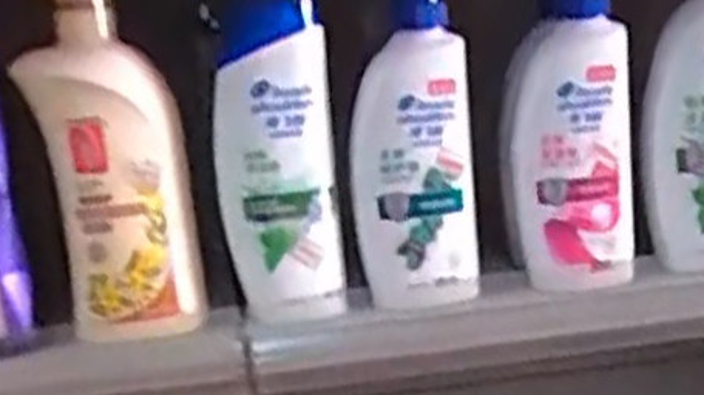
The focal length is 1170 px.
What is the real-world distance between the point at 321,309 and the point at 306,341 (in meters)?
0.025

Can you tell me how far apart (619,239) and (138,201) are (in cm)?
32.2

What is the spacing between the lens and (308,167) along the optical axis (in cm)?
76.3

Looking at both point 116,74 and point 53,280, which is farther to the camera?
point 53,280

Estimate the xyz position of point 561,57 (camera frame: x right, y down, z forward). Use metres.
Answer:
(0.141, -0.094, 0.788)

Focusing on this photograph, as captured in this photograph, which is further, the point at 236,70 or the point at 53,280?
the point at 53,280

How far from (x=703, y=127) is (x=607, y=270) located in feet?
0.395

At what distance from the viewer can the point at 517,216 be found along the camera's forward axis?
31.71 inches

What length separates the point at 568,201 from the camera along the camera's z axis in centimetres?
79.2

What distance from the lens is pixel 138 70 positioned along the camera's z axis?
74.3cm

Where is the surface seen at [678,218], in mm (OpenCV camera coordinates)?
(235, 14, 826)

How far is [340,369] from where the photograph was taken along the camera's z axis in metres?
0.812

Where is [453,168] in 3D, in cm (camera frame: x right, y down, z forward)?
(6.7, -1.9, 77.8)

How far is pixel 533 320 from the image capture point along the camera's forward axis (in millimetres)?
806

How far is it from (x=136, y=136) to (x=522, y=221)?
26.0 cm

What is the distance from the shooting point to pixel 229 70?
750 millimetres

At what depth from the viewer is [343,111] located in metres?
0.765

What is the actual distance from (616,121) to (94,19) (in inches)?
13.44

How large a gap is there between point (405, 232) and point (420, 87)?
0.319 ft

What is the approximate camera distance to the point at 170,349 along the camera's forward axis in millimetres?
787
